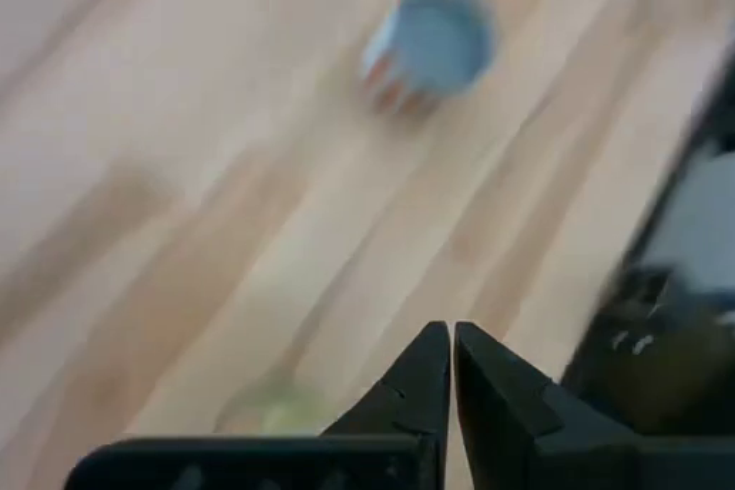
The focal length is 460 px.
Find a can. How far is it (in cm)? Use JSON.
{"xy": [429, 51], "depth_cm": 26.4}
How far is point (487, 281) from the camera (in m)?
0.339
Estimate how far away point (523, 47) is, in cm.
35.5
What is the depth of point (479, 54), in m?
0.275
